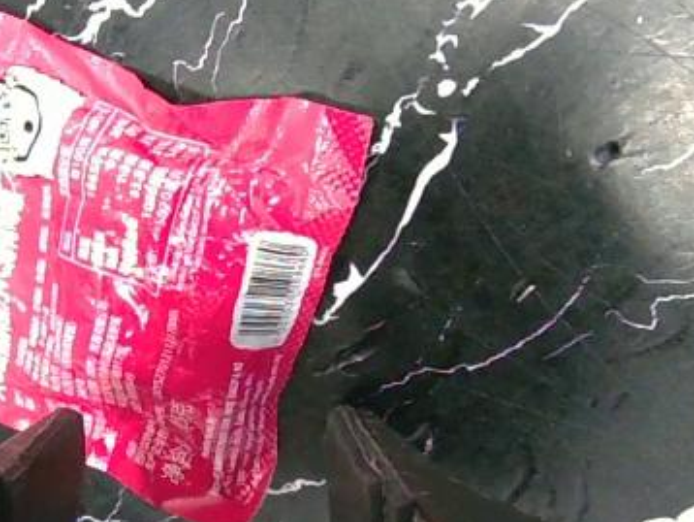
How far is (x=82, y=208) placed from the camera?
14.2cm

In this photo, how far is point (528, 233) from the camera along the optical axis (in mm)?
136

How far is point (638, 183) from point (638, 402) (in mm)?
38

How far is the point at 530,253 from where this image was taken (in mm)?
137

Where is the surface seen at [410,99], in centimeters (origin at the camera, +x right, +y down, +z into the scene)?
(1.0, -2.7, 13.6)

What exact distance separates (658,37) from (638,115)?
0.038ft

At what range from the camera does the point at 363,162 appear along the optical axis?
0.138 metres

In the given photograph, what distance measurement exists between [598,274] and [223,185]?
6.6cm

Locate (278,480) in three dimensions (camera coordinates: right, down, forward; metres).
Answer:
(-0.015, 0.047, 0.158)

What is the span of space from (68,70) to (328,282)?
2.53 inches

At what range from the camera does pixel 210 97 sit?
0.143 m

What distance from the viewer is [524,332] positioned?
0.140m

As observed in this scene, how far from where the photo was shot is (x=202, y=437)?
0.490 ft

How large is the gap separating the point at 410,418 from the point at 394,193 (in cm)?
4.3

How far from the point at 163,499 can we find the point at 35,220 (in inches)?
2.50

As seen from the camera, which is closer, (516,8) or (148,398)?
(516,8)

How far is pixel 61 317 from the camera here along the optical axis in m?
0.150

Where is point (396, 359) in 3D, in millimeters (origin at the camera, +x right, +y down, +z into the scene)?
(9, 19, 147)

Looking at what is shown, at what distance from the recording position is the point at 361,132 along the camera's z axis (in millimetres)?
135
